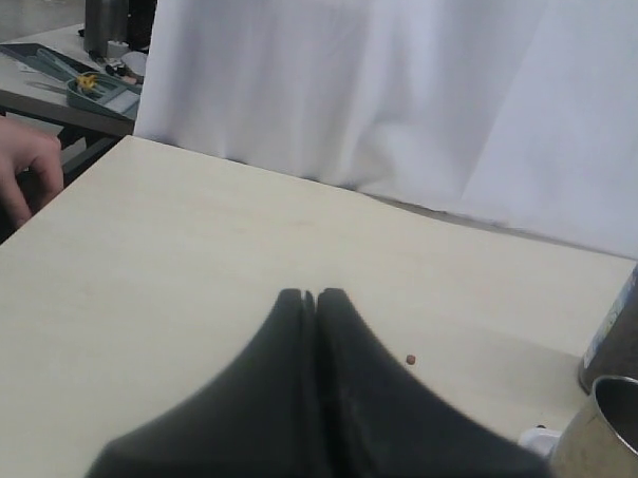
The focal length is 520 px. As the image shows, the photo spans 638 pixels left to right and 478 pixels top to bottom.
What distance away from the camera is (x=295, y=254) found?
0.527 m

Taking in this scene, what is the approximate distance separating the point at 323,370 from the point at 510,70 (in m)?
0.585

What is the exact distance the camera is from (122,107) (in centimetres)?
70.4

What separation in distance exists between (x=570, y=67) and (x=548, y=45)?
0.130ft

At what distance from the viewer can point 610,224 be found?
0.712 metres

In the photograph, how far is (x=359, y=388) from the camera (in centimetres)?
7.6

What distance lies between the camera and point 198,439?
0.060m

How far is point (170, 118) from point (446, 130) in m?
0.344

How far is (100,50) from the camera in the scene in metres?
0.890

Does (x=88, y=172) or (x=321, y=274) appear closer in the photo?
(x=321, y=274)

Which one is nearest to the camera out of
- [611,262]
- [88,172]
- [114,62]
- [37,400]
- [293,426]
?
[293,426]

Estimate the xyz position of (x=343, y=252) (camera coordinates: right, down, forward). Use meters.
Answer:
(0.026, 0.015, 0.554)

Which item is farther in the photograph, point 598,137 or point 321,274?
point 598,137

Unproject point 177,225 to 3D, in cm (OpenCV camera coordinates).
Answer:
(-14.1, -1.4, 52.0)

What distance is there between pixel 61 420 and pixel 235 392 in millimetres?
290

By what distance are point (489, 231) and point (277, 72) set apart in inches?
13.55

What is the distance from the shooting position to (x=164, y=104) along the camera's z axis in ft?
2.108

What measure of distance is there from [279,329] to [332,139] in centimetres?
57.5

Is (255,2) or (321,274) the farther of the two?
(255,2)

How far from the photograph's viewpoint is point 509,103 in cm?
61.5

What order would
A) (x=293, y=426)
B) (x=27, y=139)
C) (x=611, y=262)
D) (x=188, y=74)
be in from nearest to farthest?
(x=293, y=426) < (x=27, y=139) < (x=188, y=74) < (x=611, y=262)

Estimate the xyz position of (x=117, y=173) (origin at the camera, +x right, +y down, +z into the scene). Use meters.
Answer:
(-0.223, -0.073, 0.577)

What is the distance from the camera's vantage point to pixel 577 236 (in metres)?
0.717
